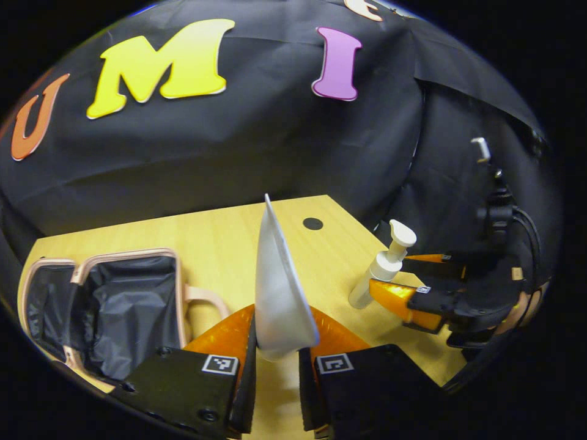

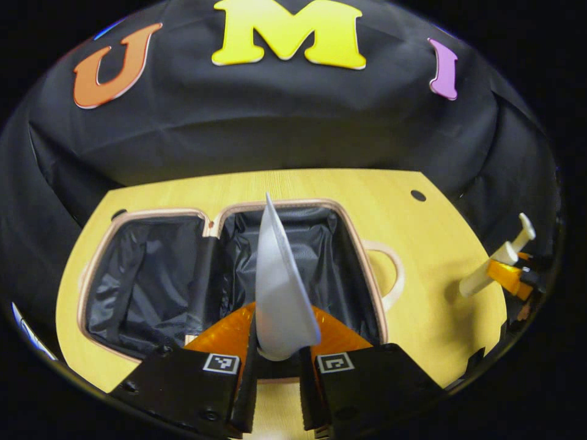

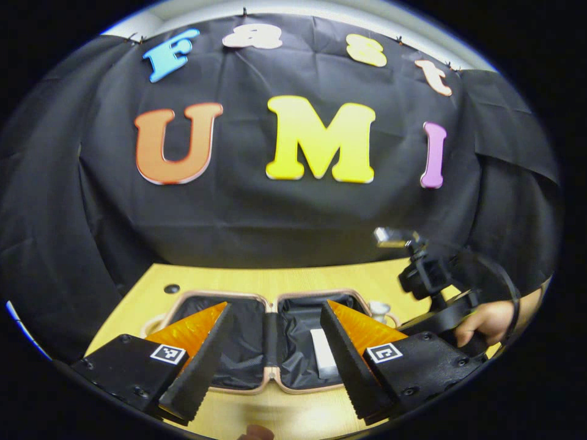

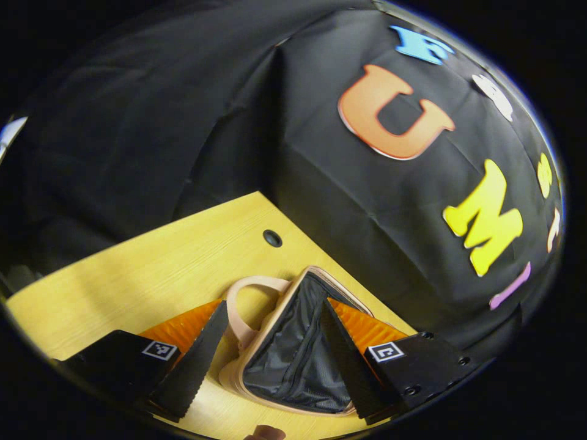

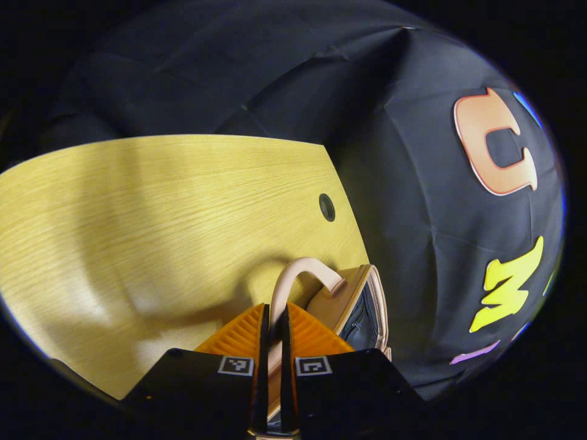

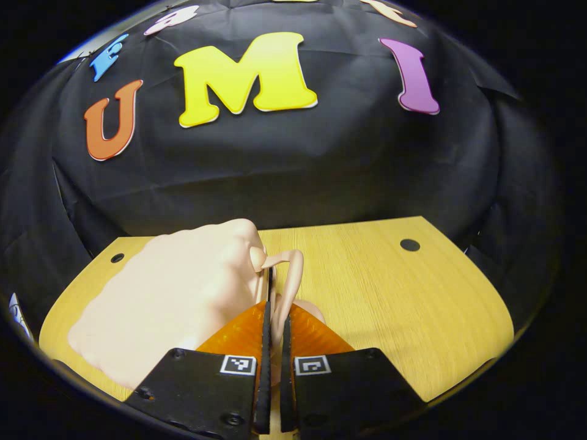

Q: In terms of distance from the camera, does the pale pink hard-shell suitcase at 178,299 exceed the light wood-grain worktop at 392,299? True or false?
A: False.
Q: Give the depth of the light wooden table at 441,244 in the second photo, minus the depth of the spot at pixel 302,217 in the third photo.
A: -0.216 m.
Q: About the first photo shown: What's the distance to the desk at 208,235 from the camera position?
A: 0.406 m.
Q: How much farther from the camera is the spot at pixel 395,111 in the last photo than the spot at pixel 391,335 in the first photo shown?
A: 0.099 m.
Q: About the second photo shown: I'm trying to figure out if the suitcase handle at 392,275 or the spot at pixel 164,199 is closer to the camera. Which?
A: The suitcase handle at 392,275.
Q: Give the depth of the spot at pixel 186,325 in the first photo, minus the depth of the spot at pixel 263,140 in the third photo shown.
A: -0.312 m.
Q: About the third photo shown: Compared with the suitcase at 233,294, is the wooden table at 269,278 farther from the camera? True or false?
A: True.
